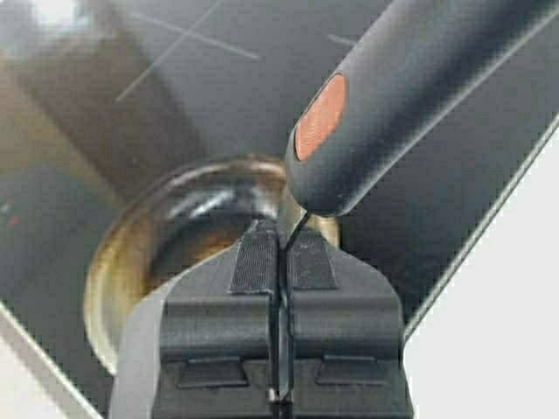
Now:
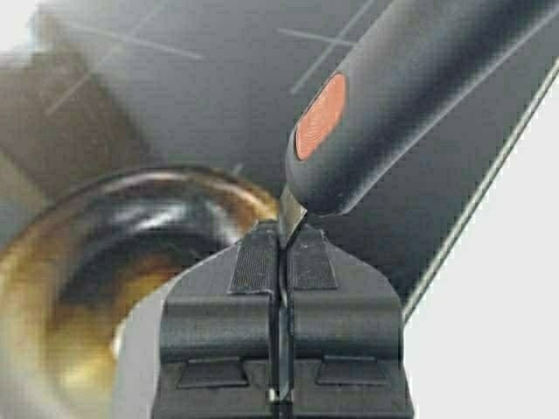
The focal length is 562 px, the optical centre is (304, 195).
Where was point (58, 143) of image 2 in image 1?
[126, 129]
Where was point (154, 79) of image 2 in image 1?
[212, 75]
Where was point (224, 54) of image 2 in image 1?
[276, 55]
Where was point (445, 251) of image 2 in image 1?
[465, 251]
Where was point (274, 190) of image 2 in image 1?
hidden
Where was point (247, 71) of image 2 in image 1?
[298, 73]
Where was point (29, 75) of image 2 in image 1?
[97, 62]
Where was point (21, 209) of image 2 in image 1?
[96, 188]
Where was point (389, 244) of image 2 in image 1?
[419, 239]
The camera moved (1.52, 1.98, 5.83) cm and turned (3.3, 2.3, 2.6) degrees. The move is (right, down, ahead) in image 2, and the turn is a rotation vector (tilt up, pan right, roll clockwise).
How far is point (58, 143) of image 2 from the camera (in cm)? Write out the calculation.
In image 1: (126, 129)
Lens distortion: small
Corrected for the turn = (126, 129) rotated by (-3.3, -2.3, -2.6) degrees = (100, 170)
Shift in x = 100 - 58 = 42 px
Pixels from centre = 100 - 304 = -204 px
Depth = (focal length × move right - pixels from centre × move ahead) / shift = (562 × 1.52 - (-204) × 5.83) / 42 = (854.24 - (-1189.32)) / 42 = 2043.56 / 42 = 48.7 cm
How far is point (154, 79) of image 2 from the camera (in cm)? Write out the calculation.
In image 1: (212, 75)
Lens distortion: small
Corrected for the turn = (212, 75) rotated by (-3.3, -2.3, -2.6) degrees = (185, 112)
Shift in y = 112 - 79 = 33 px
Pixels from centre = 112 - 195 = -83 px
Depth = (focal length × move down - pixels from centre × move ahead) / shift = (562 × 1.98 - (-83) × 5.83) / 33 = (1112.76 - (-483.89)) / 33 = 1596.65 / 33 = 48.4 cm
